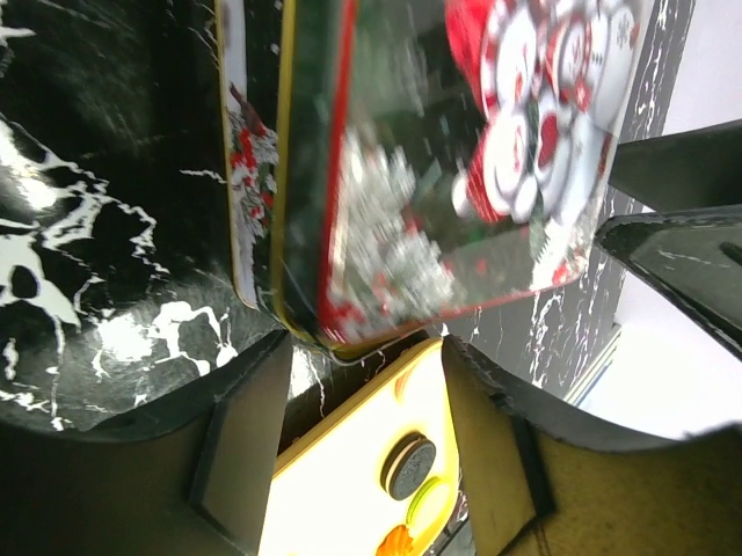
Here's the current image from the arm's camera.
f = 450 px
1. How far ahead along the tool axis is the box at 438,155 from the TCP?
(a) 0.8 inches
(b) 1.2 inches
a
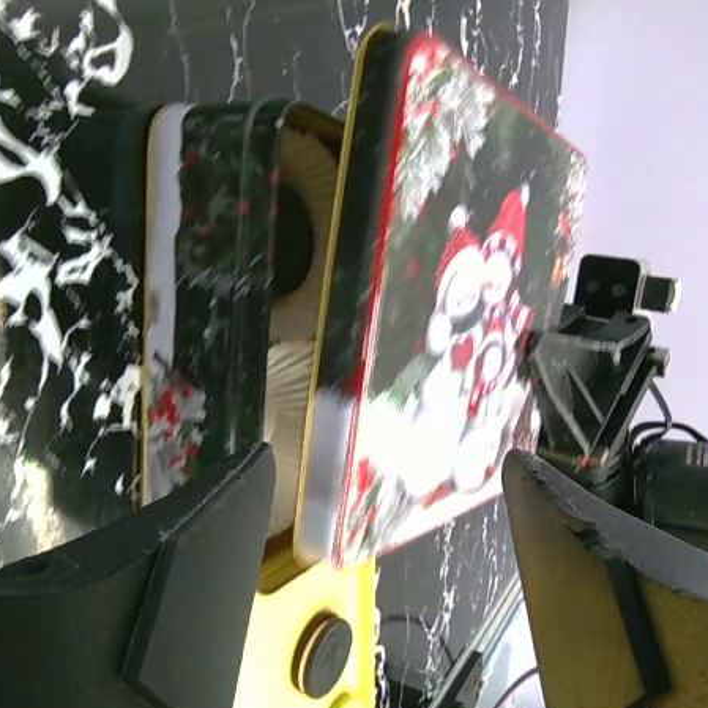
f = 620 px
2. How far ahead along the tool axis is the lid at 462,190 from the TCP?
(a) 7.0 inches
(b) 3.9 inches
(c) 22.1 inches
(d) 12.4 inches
b
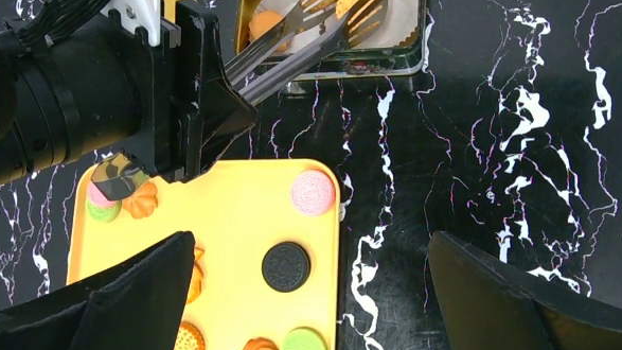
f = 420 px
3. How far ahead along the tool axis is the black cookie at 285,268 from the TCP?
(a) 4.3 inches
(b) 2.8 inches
a
